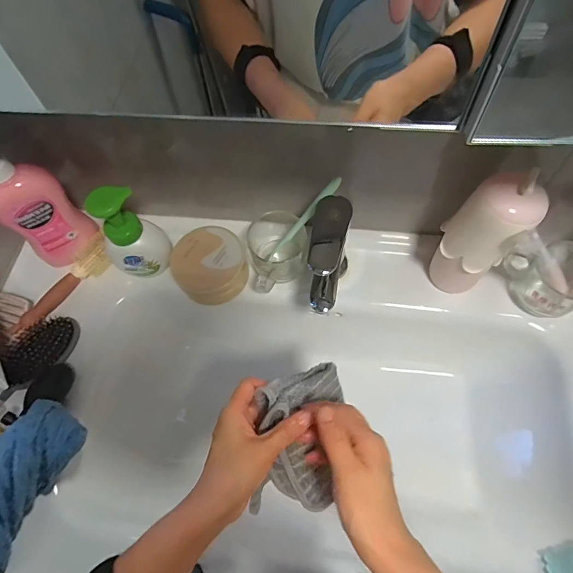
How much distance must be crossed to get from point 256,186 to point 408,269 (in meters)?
0.271

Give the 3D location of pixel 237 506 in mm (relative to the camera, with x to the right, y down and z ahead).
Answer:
(-39, 177, 320)

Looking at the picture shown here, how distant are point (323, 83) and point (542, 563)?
2.260 feet

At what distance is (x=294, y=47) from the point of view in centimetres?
58.9

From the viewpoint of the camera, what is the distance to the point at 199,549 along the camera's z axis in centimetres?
31.3

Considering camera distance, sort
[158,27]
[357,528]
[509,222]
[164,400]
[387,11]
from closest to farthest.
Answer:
[357,528] → [509,222] → [387,11] → [164,400] → [158,27]

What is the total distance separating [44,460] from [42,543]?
10.9 cm

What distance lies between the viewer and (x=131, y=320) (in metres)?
0.604

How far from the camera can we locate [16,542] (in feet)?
1.516

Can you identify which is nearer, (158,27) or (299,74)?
(299,74)

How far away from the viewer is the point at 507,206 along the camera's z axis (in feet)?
1.352

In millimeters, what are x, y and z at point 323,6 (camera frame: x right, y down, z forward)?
(49, -365, 518)

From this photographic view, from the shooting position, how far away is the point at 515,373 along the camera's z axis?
21.58 inches

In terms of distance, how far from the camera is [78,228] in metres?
0.583

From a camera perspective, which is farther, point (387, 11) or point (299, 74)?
point (299, 74)

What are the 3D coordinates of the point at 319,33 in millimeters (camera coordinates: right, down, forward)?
(45, -348, 545)

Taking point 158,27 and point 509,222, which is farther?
point 158,27

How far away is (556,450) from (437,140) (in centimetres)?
42.6

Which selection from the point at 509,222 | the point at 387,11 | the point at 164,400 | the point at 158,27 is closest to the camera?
the point at 509,222

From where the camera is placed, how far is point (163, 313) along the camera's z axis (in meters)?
0.619

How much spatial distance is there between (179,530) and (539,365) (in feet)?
1.596

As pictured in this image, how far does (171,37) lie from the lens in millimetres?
1130

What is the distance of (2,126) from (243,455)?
0.660m
